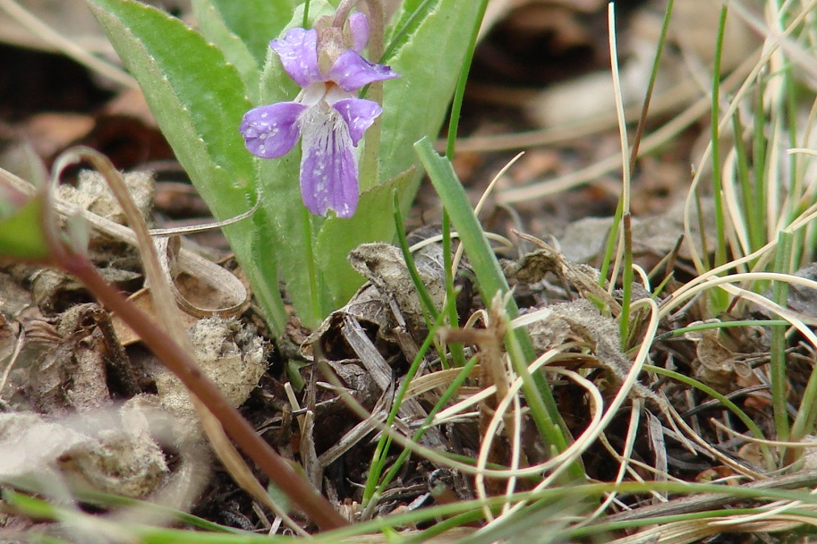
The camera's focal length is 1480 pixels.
A string stretched from the thin green grass stem @ 491,293 to the purple flower @ 320,112 would measure 2.2 cm.
The range from the camera to the curled dry leaf @ 92,446 is 11.4 cm.
The real-world distance between the lanceolate leaf @ 199,123 and the violet plant @ 307,92 is approximately 1.7 cm.
The vector from the curled dry leaf @ 92,446 to the point at 718,347 has a length of 5.5 cm.
As the crow flies, the point at 179,64 to the point at 106,384 is 3.0 cm.
Looking through the camera, the purple flower @ 320,112 is about 12.6 cm away.
The depth of the violet plant @ 307,92 is 12.6 cm.
The camera is separated from the thin green grass stem @ 491,293 by 11.6 cm.
